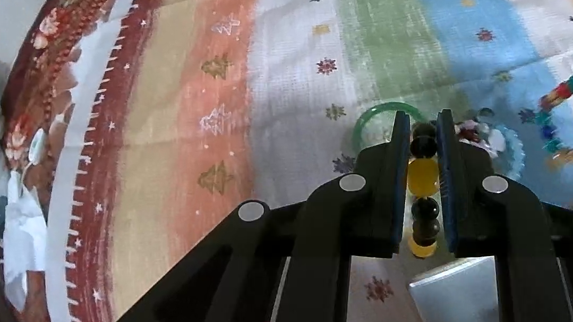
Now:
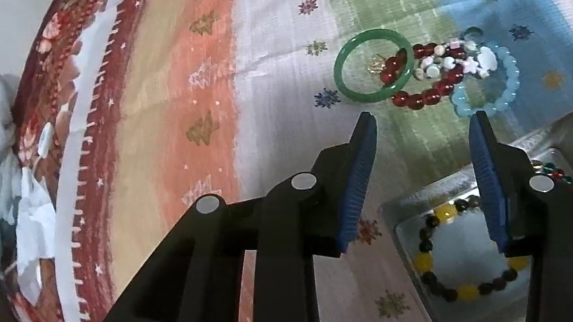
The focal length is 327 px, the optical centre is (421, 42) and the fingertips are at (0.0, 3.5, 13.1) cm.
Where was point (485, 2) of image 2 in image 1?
[497, 82]
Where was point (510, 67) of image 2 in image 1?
[516, 149]
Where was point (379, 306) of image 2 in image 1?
out of view
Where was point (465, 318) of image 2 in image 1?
out of view
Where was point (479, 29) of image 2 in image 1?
[491, 110]
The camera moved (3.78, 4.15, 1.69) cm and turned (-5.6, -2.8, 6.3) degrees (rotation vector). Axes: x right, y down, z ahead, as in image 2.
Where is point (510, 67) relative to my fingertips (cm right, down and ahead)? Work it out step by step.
Same point in image 1: (516, 149)
Lens distortion: too large to triangulate
Depth by eye ≈ 28.2 cm
Right of the camera = (x − centre x) × depth / focal length = (510 − 421) × 28.2 / 327 = 7.7 cm
Down from the camera = (y − centre y) × depth / focal length = (67 − 42) × 28.2 / 327 = 2.2 cm
From the fingertips = (right, down, depth) − fingertips = (7.7, 2.2, 28.2) − (0.0, 3.5, 13.1) = (7.7, -1.3, 15.1) cm
Between the fingers? no
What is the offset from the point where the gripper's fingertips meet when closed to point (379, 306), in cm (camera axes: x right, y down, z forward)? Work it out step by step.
Same point in image 1: out of view, so can't triangulate
Depth by eye ≈ 16.3 cm
Right of the camera ≈ -2.8 cm
Down from the camera ≈ 17.6 cm
From the fingertips = (right, down, depth) − fingertips = (-2.8, 17.6, 16.3) − (0.0, 3.5, 13.1) = (-2.8, 14.1, 3.2) cm
Between the fingers? no
